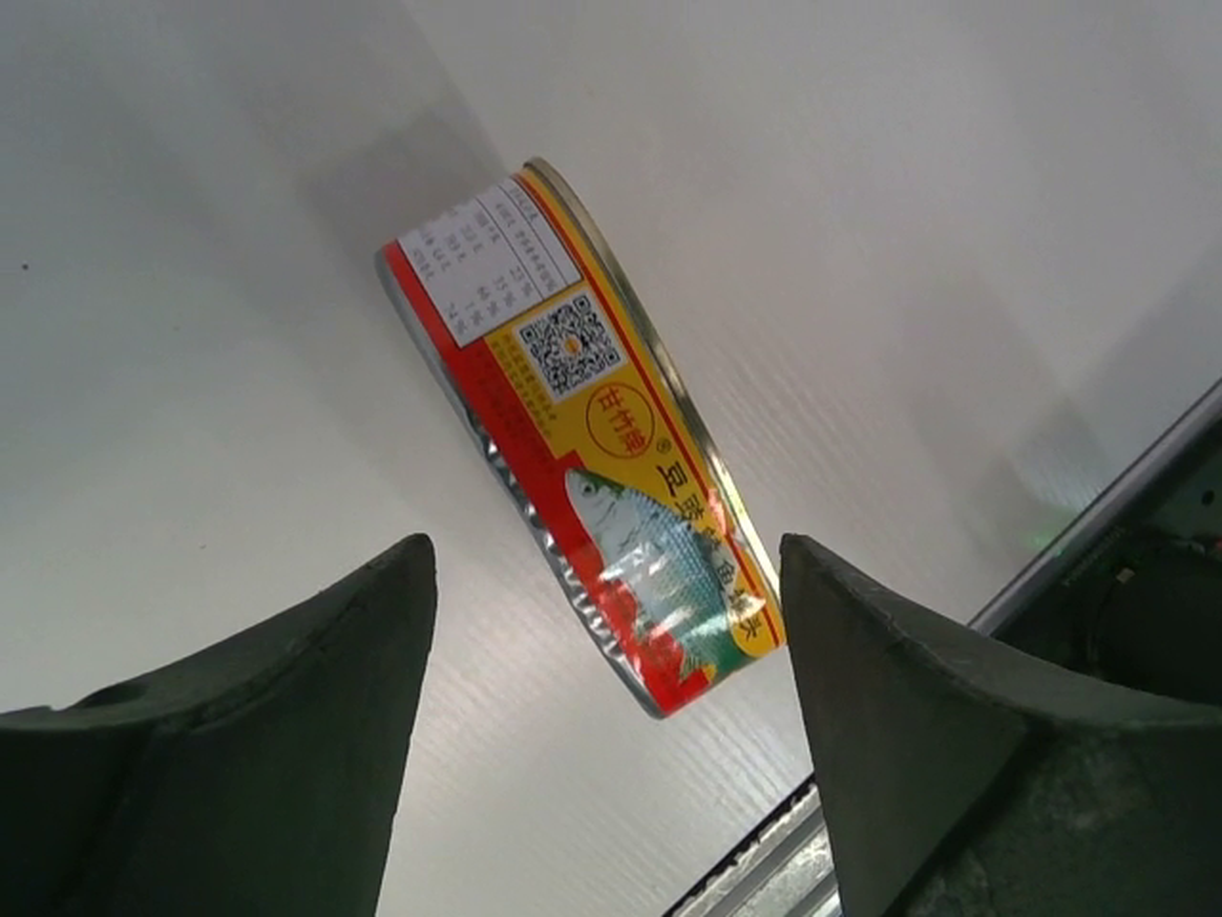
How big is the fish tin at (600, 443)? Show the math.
Physical span ≈ 12.8 cm
Edge pixels: (459, 205), (734, 669)
Apparent span = √((734 - 459)² + (669 - 205)²) = 539 px
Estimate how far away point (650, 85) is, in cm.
21.2
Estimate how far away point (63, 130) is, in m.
0.177
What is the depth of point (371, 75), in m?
0.192
